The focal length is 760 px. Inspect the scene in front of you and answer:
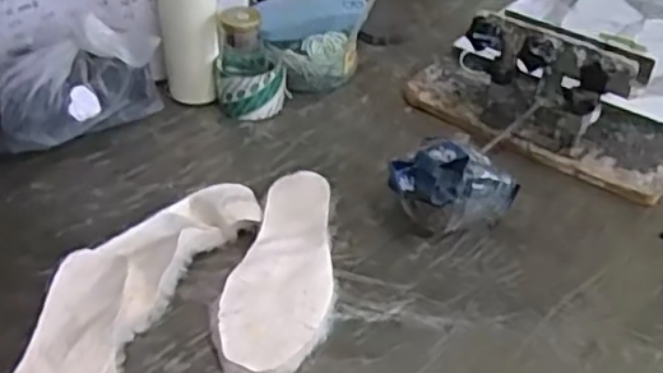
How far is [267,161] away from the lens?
0.904 metres

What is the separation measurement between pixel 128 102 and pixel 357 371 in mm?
466

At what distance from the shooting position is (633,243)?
75.3 centimetres

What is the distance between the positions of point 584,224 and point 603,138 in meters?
0.144

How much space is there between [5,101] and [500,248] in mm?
536

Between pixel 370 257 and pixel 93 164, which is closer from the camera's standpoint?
pixel 370 257

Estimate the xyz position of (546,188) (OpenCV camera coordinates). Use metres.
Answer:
(0.236, 0.002, 0.827)

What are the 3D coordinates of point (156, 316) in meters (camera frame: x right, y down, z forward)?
(-0.154, 0.115, 0.681)

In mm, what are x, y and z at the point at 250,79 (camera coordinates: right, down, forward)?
(-95, -125, 921)

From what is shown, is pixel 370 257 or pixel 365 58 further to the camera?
pixel 365 58

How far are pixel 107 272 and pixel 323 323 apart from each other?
0.193 m

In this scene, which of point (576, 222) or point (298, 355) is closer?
point (298, 355)

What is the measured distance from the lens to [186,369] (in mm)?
639

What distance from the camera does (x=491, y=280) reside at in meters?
0.715

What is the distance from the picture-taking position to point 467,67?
100.1 cm

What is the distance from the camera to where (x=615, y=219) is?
782 mm

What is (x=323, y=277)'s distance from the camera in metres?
0.701

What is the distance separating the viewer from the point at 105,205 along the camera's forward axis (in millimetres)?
820

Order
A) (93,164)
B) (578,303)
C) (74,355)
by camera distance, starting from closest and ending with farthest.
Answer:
1. (74,355)
2. (578,303)
3. (93,164)

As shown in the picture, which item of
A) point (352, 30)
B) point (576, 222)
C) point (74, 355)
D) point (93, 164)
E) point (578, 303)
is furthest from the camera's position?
point (352, 30)

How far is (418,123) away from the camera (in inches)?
36.51

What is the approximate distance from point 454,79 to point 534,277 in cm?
34.9

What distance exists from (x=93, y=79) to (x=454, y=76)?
0.441 meters
